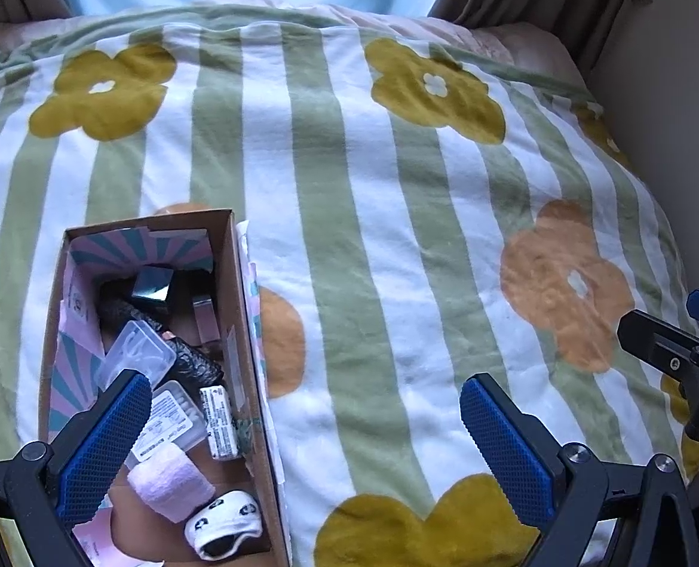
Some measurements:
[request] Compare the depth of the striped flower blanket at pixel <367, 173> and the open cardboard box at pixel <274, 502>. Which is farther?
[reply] striped flower blanket
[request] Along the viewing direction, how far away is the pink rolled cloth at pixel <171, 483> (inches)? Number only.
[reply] 8.4
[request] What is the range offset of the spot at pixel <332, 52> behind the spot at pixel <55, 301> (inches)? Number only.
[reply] 12.7
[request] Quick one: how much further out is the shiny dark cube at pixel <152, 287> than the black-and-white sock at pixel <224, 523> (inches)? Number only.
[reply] 3.4
